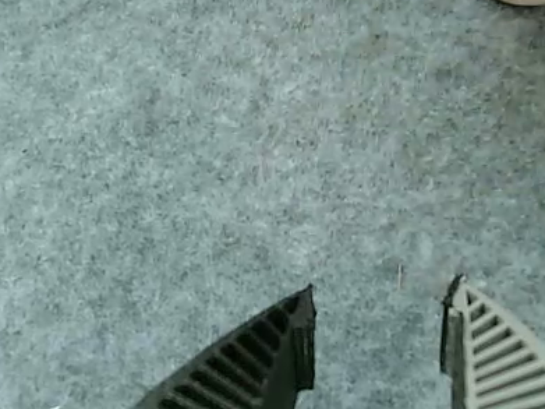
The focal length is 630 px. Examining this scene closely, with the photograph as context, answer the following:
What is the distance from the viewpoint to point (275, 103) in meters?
0.165

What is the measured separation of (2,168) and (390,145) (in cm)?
12.4

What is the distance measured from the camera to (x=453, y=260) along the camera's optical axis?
0.448 feet

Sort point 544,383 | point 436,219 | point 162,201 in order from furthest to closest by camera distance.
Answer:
point 162,201, point 436,219, point 544,383

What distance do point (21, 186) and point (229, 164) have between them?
7.1cm

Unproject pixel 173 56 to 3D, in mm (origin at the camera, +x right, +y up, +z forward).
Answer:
(-28, 42, 183)

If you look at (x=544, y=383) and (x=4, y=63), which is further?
(x=4, y=63)

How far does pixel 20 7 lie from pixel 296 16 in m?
0.101

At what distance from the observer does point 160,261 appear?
171mm

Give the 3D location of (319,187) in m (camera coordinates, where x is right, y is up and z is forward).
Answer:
(0.012, 0.004, 0.155)

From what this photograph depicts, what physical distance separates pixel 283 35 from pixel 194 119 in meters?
0.033

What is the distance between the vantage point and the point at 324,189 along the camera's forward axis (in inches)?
6.07

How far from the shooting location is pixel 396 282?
0.463ft

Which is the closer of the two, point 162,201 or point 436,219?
point 436,219

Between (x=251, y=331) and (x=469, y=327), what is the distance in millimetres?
38

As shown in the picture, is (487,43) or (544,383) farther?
(487,43)

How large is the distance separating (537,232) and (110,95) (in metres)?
0.126

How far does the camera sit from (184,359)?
16.2 cm

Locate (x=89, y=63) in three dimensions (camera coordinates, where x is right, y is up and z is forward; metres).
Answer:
(-0.054, 0.042, 0.197)

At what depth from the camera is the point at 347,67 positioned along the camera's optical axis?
0.519ft

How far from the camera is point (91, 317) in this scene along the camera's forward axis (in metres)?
0.178

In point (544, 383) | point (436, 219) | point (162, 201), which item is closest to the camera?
point (544, 383)

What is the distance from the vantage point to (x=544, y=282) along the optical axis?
12.7 centimetres
